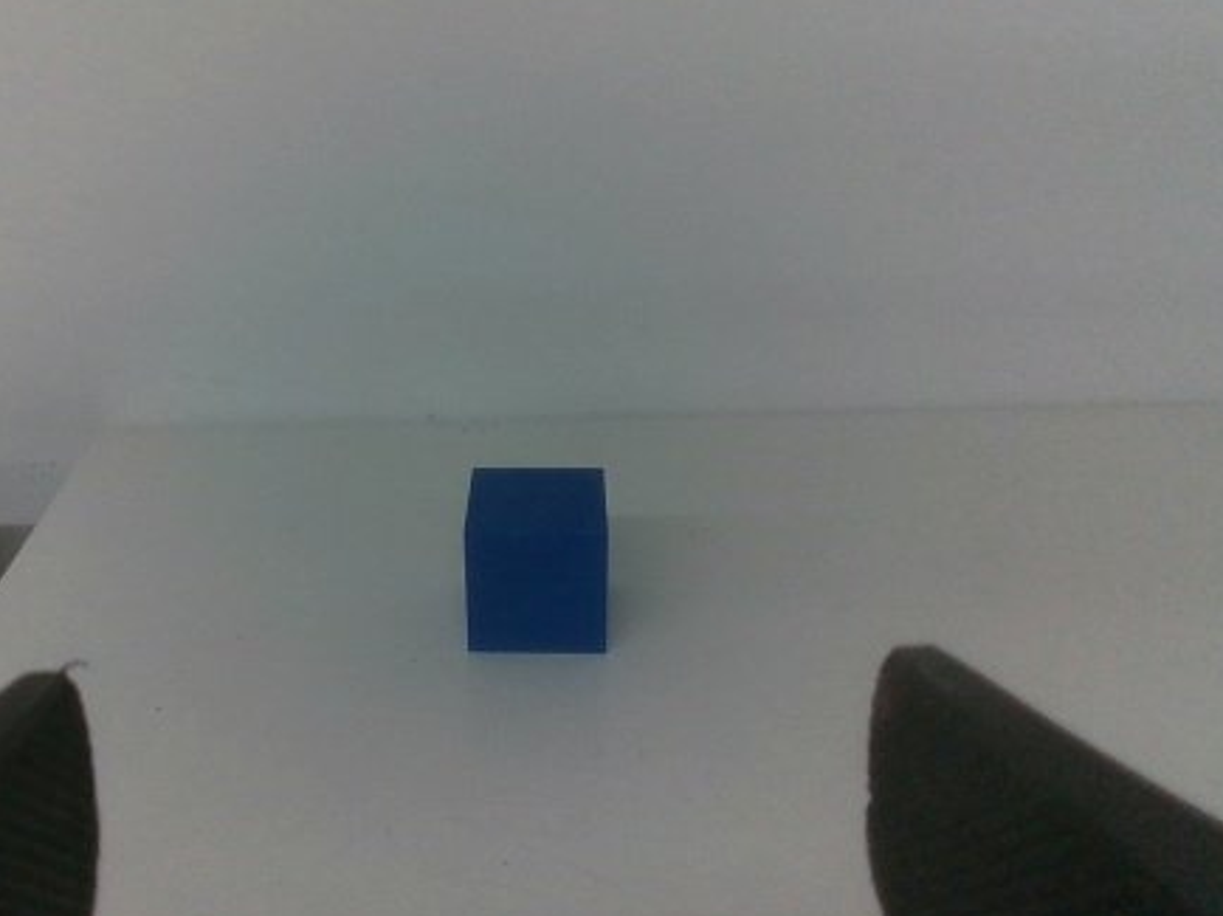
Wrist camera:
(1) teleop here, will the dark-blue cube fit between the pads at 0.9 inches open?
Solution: No.
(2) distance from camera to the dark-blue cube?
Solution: 17.2 inches.
